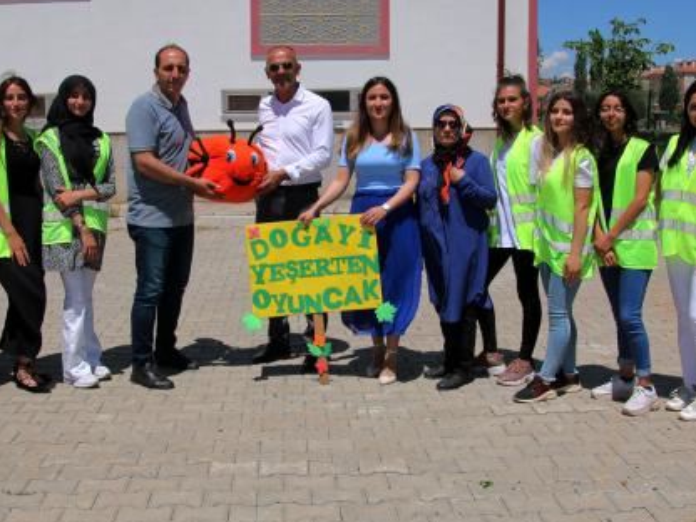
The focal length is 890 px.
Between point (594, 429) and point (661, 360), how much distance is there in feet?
5.81

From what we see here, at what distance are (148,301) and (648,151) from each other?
3269 mm

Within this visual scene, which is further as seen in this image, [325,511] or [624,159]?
[624,159]

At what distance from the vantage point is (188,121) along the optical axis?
5999 millimetres

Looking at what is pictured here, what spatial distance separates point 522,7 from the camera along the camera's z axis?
16730 millimetres

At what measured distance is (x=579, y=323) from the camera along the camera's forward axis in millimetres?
7776

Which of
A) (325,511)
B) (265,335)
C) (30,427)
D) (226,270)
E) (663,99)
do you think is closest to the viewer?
(325,511)

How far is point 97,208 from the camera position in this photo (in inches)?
224

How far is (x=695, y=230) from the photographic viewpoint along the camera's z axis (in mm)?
4921

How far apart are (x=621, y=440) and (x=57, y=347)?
14.3ft

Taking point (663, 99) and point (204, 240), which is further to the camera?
point (663, 99)

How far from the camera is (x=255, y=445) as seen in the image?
4.79 m

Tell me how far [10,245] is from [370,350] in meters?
2.78

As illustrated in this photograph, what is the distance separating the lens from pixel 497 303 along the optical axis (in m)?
8.82

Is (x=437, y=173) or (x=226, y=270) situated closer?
(x=437, y=173)

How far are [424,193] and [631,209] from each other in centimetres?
130

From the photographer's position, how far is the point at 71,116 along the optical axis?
219 inches

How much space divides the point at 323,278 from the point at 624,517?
8.75ft

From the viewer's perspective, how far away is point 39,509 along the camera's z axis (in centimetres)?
397

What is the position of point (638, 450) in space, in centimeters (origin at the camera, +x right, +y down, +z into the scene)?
(150, 98, 468)

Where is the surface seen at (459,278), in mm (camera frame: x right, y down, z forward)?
(704, 111, 5683)

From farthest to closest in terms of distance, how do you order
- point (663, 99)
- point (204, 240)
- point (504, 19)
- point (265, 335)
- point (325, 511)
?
point (663, 99)
point (504, 19)
point (204, 240)
point (265, 335)
point (325, 511)

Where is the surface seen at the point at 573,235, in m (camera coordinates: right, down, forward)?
(1.31, -0.15, 5.22)
